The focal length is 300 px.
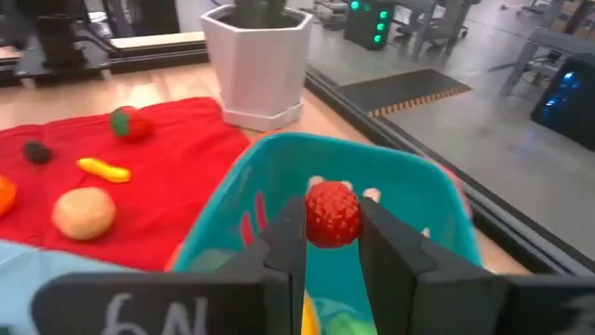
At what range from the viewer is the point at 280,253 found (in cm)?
6.7

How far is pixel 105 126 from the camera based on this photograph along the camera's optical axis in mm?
397

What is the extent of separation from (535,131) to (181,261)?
2824 mm

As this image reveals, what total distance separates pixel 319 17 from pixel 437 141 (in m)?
2.58

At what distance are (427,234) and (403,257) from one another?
18.7 cm

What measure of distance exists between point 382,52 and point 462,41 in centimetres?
127.8

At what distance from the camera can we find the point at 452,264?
6.2cm

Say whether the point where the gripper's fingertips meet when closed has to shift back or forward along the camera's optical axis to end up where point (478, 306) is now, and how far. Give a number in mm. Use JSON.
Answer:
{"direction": "back", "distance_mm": 67}

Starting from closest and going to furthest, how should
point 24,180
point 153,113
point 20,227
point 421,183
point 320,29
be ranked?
point 421,183 < point 20,227 < point 24,180 < point 153,113 < point 320,29

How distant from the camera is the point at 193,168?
0.35m

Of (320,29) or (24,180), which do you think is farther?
(320,29)

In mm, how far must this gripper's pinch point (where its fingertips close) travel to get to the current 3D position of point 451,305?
62

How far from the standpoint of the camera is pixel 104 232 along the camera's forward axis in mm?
274

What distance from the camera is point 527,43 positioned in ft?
8.45

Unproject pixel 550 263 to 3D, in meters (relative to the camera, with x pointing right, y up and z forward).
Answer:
(0.239, -0.091, 0.279)

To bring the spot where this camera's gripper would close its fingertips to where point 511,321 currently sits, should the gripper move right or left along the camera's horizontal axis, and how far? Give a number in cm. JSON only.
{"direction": "right", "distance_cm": 1.6}

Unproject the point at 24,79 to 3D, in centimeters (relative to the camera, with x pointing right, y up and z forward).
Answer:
(-41.7, 13.3, 45.7)

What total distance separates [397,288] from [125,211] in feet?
0.98

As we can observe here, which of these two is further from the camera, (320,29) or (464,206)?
(320,29)

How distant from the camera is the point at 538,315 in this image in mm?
35

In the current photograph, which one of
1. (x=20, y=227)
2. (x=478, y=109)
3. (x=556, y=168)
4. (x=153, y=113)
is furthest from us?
(x=478, y=109)

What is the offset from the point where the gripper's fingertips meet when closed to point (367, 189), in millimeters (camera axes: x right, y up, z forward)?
(56, -3, 174)

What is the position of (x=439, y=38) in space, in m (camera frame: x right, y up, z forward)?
(1.612, 1.440, 3.372)

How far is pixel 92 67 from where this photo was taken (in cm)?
49.5

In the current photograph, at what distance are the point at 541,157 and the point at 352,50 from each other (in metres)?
2.01

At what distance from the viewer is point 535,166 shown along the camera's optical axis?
75.73 inches

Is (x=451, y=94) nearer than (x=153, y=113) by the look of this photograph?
No
